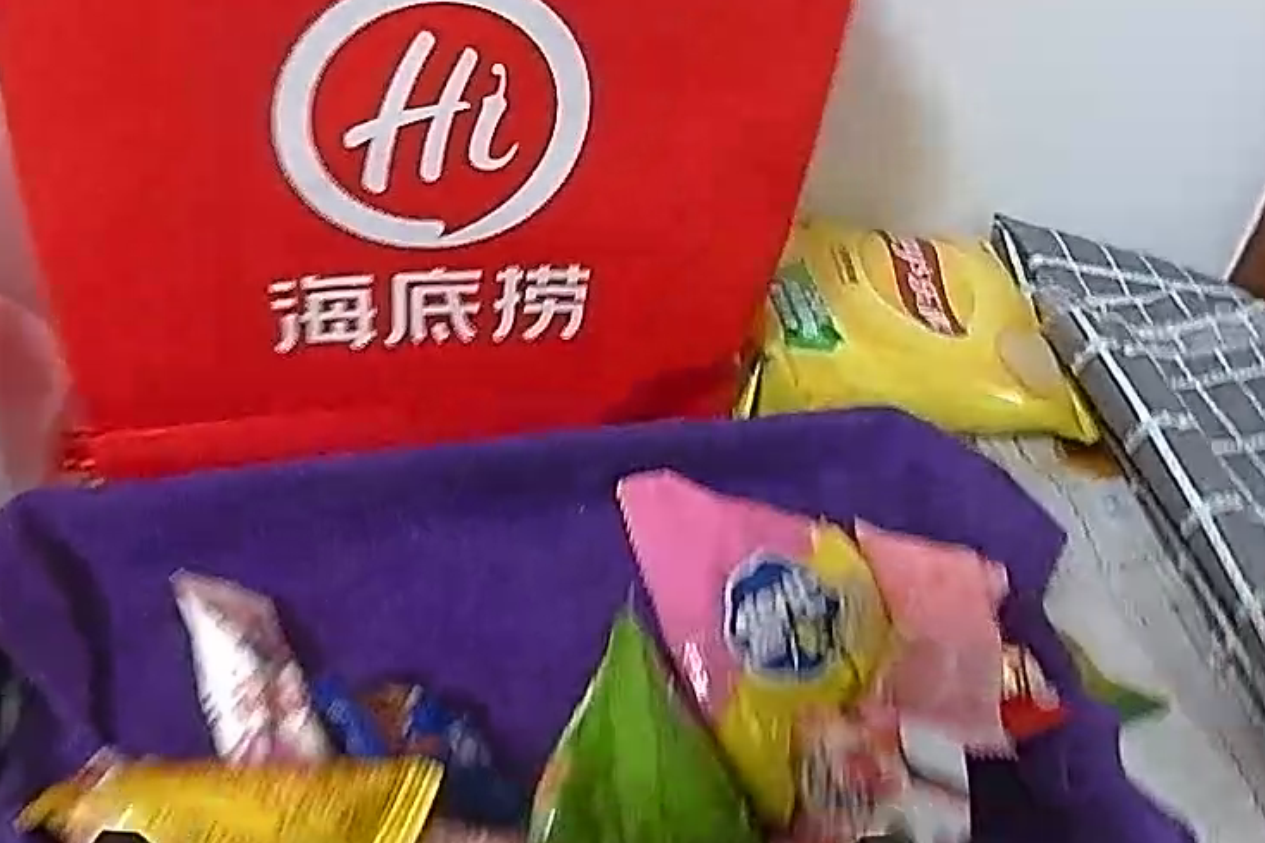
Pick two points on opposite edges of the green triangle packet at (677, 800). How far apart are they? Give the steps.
Physical span ≈ 6.0 cm
Edge pixels: (549, 757), (766, 831)
Span in the image = √((766 - 549)² + (831 - 757)²) = 229 px
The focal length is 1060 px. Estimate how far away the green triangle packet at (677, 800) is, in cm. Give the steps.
Depth = focal length · physical span / span in the image = 1060 · 6.0 / 229 = 27.8 cm
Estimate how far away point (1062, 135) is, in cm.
45.3
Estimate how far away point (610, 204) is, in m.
0.288
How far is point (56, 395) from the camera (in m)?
0.361
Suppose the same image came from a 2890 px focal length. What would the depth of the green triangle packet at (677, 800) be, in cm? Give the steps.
Depth = focal length · physical span / span in the image = 2890 · 6.0 / 229 = 75.7 cm
